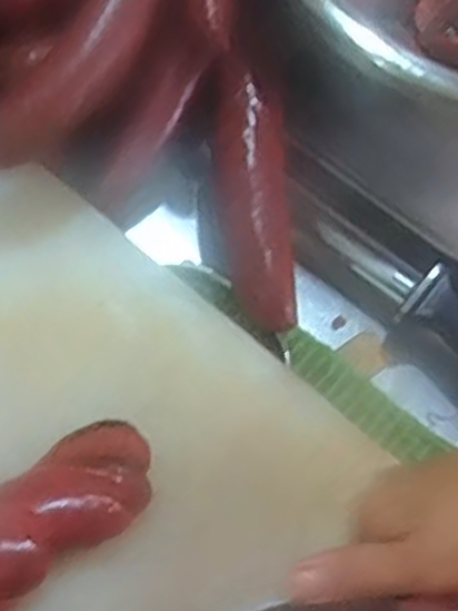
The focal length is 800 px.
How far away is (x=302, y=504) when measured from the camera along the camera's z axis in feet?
1.298

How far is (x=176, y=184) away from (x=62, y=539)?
0.230 metres

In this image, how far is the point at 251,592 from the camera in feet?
1.222

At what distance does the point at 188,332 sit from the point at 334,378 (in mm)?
85

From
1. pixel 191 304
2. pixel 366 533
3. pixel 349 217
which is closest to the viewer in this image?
pixel 366 533

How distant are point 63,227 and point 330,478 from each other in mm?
196

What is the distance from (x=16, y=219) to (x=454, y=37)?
238 mm

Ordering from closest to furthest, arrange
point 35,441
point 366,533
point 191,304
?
point 366,533 → point 35,441 → point 191,304

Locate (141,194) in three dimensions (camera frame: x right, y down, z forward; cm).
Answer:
(-5.3, -6.4, 48.4)

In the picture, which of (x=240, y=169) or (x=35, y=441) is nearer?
(x=35, y=441)

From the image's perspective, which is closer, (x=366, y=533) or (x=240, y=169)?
(x=366, y=533)

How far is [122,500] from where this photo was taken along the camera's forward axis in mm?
359

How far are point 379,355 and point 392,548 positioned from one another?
0.155 meters

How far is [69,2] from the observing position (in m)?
0.408

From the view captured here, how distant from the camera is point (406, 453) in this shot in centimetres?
44.5

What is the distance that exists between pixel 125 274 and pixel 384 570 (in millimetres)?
204

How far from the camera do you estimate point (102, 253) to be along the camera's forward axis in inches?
17.35

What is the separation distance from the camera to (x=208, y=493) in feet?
1.268

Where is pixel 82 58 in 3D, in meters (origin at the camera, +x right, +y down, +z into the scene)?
(-0.072, -0.117, 0.398)

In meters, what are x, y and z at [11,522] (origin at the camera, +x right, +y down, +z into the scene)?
(-0.098, 0.099, 0.346)

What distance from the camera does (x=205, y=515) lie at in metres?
0.383

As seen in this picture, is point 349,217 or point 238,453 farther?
point 349,217

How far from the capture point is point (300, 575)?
337mm
